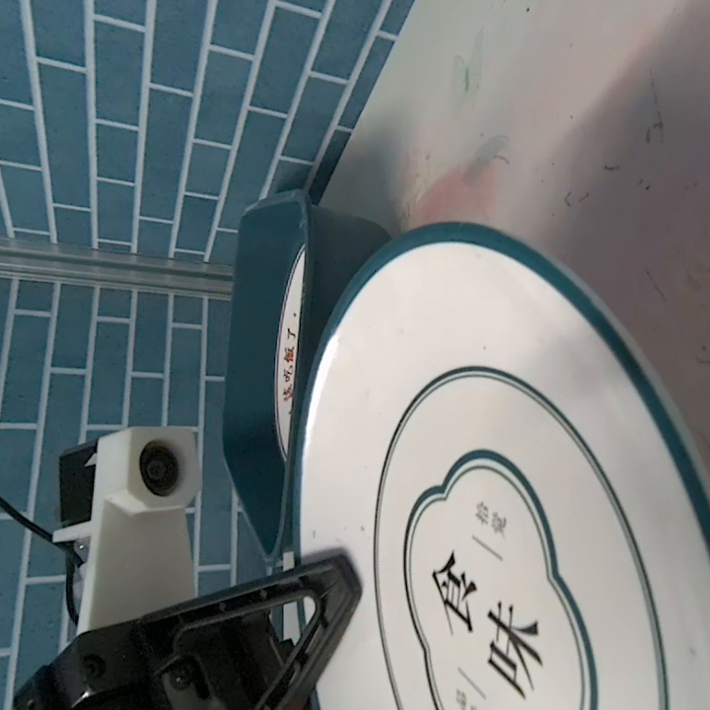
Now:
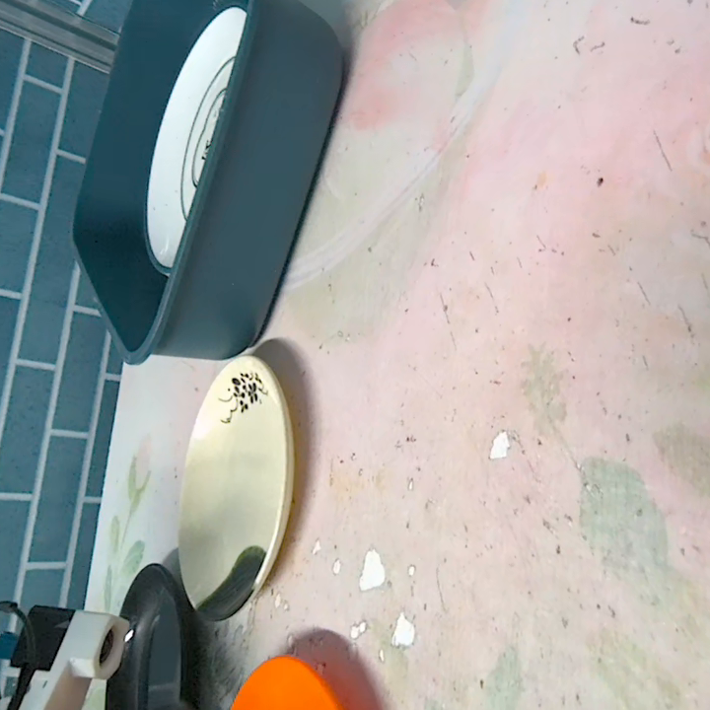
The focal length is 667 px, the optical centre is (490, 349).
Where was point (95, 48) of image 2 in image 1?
[220, 284]
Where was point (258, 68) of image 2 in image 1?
[321, 286]
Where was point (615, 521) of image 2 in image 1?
hidden
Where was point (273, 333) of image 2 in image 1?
hidden
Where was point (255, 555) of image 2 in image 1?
out of view
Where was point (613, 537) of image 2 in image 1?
hidden
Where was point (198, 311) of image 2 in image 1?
hidden
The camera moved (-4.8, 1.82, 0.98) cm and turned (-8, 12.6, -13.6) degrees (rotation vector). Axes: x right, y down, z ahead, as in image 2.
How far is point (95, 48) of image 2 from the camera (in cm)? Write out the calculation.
Match in image 1: (220, 284)
Lens distortion: small, but non-square pixels can throw off triangulation
Depth ≈ 74.5 cm
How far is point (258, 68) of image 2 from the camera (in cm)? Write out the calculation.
Match in image 1: (321, 286)
Lens distortion: small, but non-square pixels can throw off triangulation
Depth ≈ 37.3 cm
